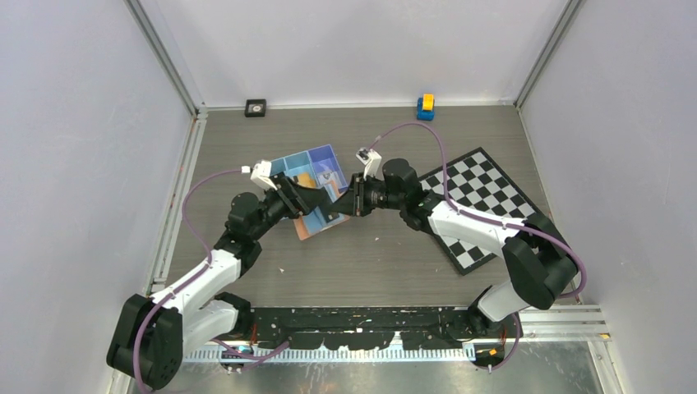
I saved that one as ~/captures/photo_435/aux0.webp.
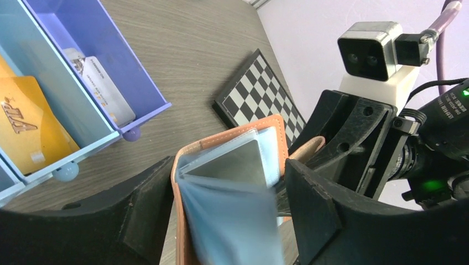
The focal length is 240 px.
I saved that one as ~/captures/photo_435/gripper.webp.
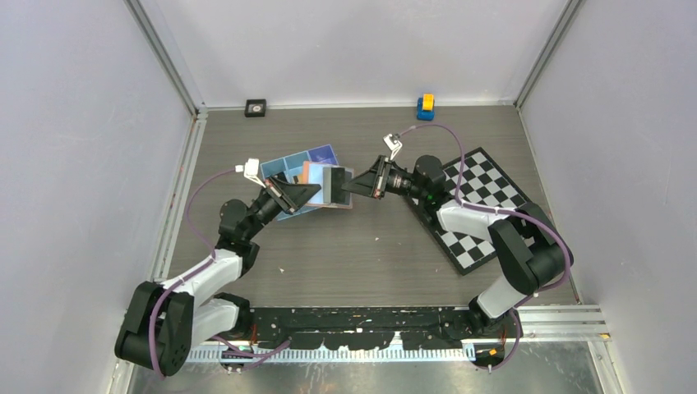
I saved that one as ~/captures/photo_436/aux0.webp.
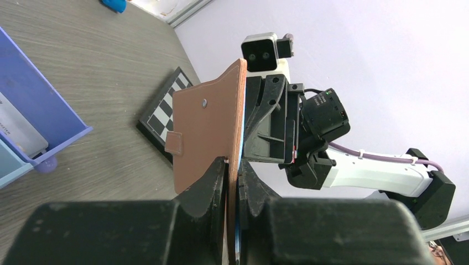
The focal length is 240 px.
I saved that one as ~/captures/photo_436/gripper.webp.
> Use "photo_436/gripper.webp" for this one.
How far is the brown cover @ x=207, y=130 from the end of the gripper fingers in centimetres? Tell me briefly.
3.3 centimetres away.
